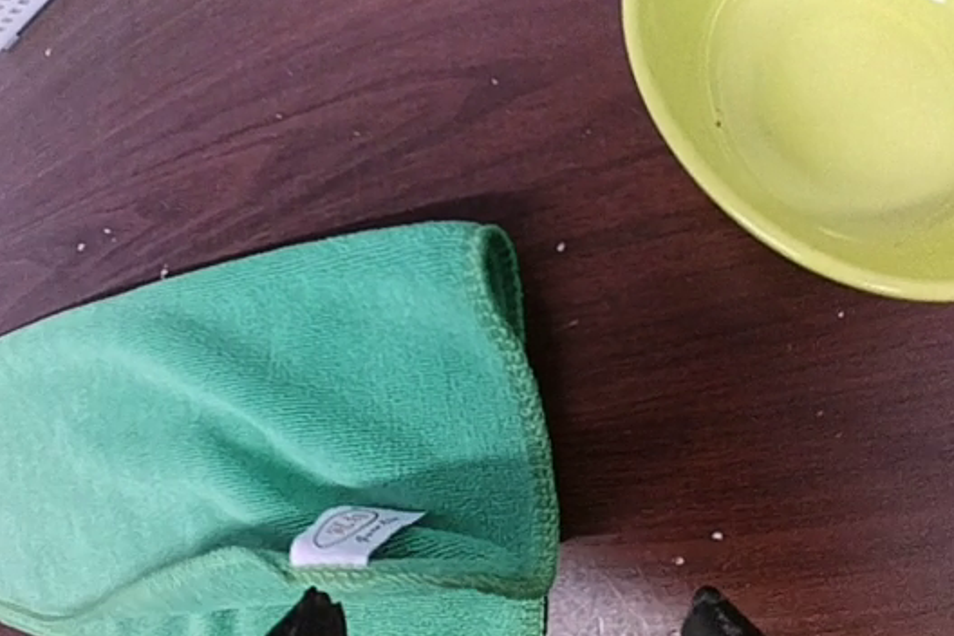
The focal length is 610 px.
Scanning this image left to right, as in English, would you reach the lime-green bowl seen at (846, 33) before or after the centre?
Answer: after
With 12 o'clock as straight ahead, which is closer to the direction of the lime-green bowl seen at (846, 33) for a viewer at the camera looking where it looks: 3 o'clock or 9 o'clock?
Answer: 3 o'clock
